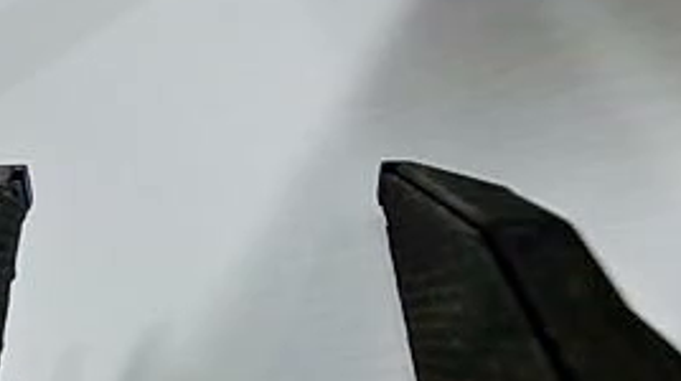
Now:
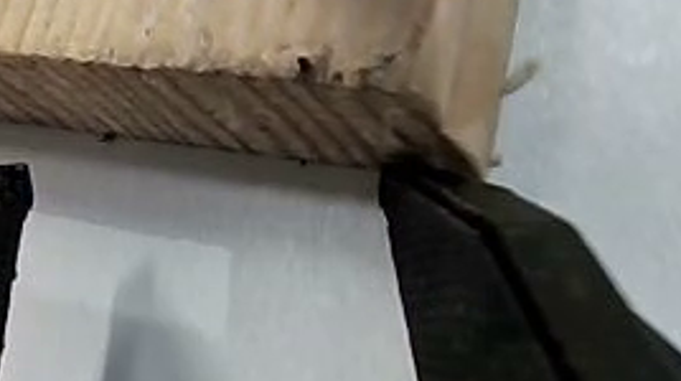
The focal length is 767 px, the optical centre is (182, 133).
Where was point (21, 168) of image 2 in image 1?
on the gripper
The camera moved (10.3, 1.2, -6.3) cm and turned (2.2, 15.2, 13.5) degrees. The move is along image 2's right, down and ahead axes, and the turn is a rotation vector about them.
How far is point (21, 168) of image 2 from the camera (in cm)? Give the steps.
In image 1: it moves with the camera, so can't triangulate
Depth by eye ≈ 9.2 cm
